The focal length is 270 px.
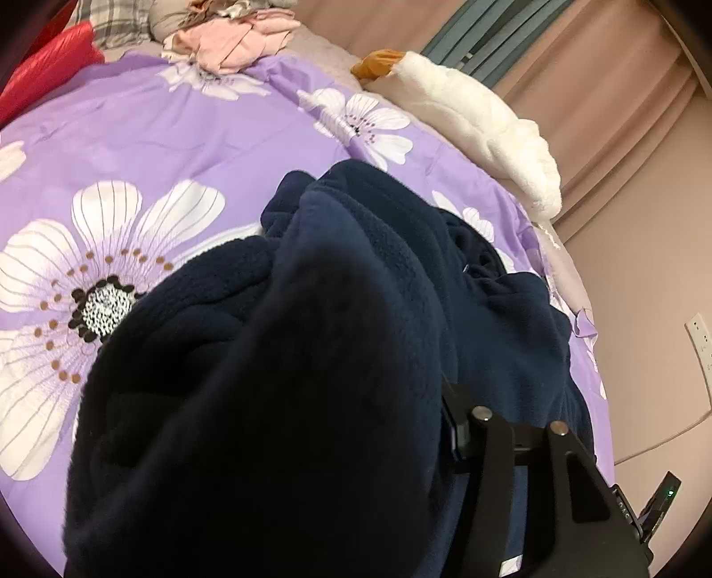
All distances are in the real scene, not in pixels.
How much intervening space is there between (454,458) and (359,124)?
1.639 feet

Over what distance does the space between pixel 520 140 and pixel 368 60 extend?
0.394 meters

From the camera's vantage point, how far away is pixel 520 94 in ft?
2.620

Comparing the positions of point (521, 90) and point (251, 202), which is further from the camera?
point (521, 90)

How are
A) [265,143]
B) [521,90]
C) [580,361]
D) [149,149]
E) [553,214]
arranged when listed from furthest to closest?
[521,90] > [553,214] > [580,361] > [265,143] > [149,149]

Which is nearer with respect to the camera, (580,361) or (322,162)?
(322,162)

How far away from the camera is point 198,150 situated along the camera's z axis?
0.197m

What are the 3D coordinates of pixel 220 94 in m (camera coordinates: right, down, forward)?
(-0.205, -0.295, 0.288)

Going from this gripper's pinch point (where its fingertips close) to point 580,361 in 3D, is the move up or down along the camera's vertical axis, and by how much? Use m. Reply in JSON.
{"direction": "down", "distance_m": 0.114}

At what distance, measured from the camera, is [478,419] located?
0.235 ft

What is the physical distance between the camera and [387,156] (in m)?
0.419

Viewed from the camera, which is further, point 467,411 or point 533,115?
point 533,115

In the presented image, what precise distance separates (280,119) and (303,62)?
0.238 metres

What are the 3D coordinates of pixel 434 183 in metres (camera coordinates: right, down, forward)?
(0.139, -0.195, 0.450)

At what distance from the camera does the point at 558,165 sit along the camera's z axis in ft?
3.105

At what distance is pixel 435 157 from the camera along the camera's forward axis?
1.467ft

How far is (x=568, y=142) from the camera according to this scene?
2.796 feet

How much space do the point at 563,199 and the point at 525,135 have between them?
3.030 feet

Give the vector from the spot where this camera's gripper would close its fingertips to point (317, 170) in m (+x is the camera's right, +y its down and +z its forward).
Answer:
(-0.045, -0.169, 0.150)

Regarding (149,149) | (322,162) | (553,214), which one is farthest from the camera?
(553,214)

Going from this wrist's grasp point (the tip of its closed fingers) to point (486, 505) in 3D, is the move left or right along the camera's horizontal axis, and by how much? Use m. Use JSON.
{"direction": "right", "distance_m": 0.028}

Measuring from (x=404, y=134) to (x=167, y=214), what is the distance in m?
0.434

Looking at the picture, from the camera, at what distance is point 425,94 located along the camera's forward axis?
1.491ft

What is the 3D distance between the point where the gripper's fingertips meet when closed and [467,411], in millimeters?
64

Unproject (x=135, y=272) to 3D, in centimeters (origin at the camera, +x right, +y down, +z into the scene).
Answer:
(-12.5, -1.1, 11.6)

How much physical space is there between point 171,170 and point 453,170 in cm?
45.4

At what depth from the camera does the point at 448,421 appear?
74 mm
